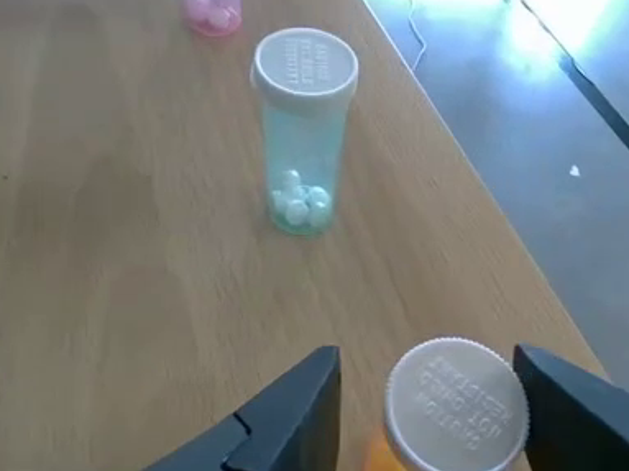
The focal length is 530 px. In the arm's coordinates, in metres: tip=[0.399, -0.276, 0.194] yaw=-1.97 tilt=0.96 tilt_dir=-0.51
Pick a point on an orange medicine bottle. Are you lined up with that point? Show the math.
Orange medicine bottle: pixel (449, 422)
Where the gripper would land, going straight down: (436, 364)
Error right in the picture ~ -0.001 m
Error up in the picture ~ -0.016 m
Picture right, in the arm's axes = (cos(yaw), sin(yaw)) = (cos(-1.97), sin(-1.97)) = (-0.389, -0.921)
Picture up, in the arm's axes = (-sin(yaw), cos(yaw)) = (0.921, -0.389)
Move = error right * picture right + error up * picture up = -0.001 * (-0.389, -0.921) + (-0.016) * (0.921, -0.389) = (-0.014, 0.007) m
Target = tip + move = (0.399, -0.276) + (-0.014, 0.007) = (0.385, -0.269) m
Distance to move = sqrt((-0.014)**2 + 0.007**2) = 0.016 m
Lined up (within 0.02 m)? 0.016 < 0.02, so yes
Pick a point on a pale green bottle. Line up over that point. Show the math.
Pale green bottle: pixel (301, 130)
Where the gripper would land, going straight down: (436, 364)
Error right in the picture ~ -0.033 m
Error up in the picture ~ 0.062 m
Picture right, in the arm's axes = (cos(yaw), sin(yaw)) = (cos(-1.97), sin(-1.97)) = (-0.389, -0.921)
Picture up, in the arm's axes = (-sin(yaw), cos(yaw)) = (0.921, -0.389)
Move = error right * picture right + error up * picture up = -0.033 * (-0.389, -0.921) + 0.062 * (0.921, -0.389) = (0.070, 0.006) m
Target = tip + move = (0.399, -0.276) + (0.070, 0.006) = (0.469, -0.270) m
Distance to move = sqrt(0.070**2 + 0.006**2) = 0.070 m
Lined up already (within 0.02 m)? 0.070 >= 0.02, so no
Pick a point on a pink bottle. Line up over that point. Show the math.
Pink bottle: pixel (212, 4)
Where the gripper would land, going straight down: (436, 364)
Error right in the picture ~ -0.079 m
Error up in the picture ~ 0.172 m
Picture right, in the arm's axes = (cos(yaw), sin(yaw)) = (cos(-1.97), sin(-1.97)) = (-0.389, -0.921)
Picture up, in the arm's axes = (-sin(yaw), cos(yaw)) = (0.921, -0.389)
Move = error right * picture right + error up * picture up = -0.079 * (-0.389, -0.921) + 0.172 * (0.921, -0.389) = (0.189, 0.006) m
Target = tip + move = (0.399, -0.276) + (0.189, 0.006) = (0.588, -0.270) m
Distance to move = sqrt(0.189**2 + 0.006**2) = 0.189 m
Lined up already (within 0.02 m)? 0.189 >= 0.02, so no
